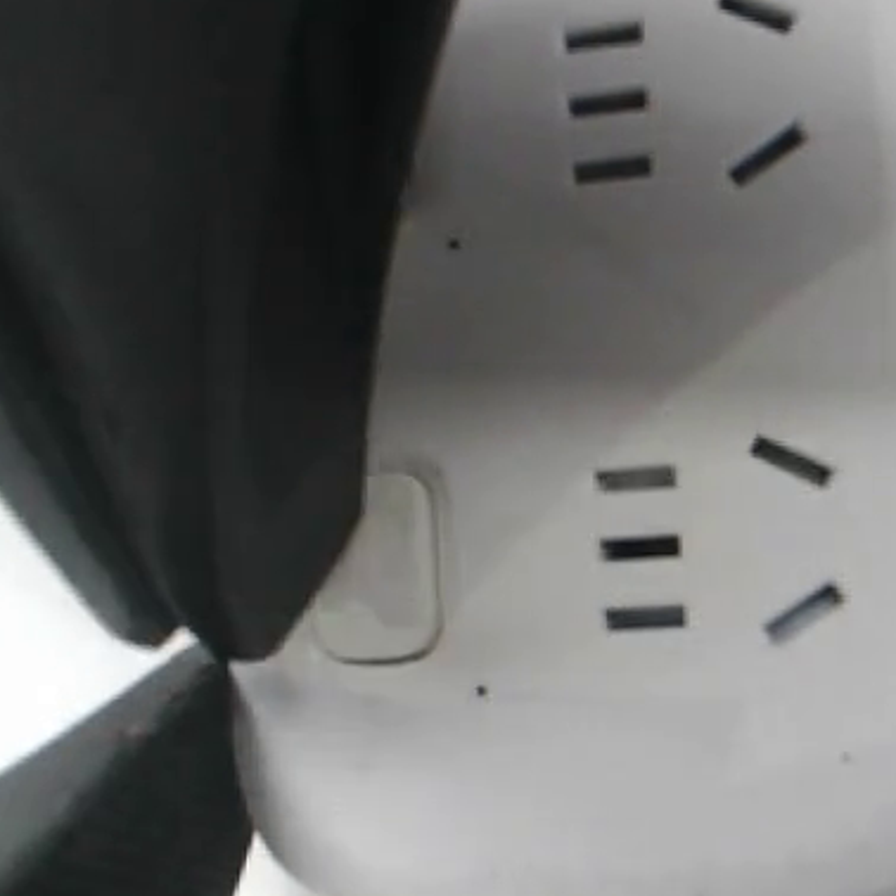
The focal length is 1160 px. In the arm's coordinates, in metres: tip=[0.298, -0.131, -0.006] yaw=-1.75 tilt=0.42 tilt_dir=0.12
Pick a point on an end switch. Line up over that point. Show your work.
End switch: pixel (385, 570)
Where the gripper would land: (618, 773)
Offset right in the image ≈ -0.018 m
Offset up in the image ≈ 0.022 m
Image right, in the arm's axes = (cos(yaw), sin(yaw)) = (cos(-1.75), sin(-1.75)) = (-0.178, -0.984)
Image up, in the arm's axes = (-sin(yaw), cos(yaw)) = (0.984, -0.178)
Move = offset right · image right + offset up · image up = -0.018 · (-0.178, -0.984) + 0.022 · (0.984, -0.178) = (0.025, 0.014) m
Goal = tip + move = (0.298, -0.131) + (0.025, 0.014) = (0.323, -0.117) m
Length of the move = √(0.025² + 0.014²) = 0.029 m
Lined up to begin with (within 0.02 m)? 0.029 ≥ 0.02, so no
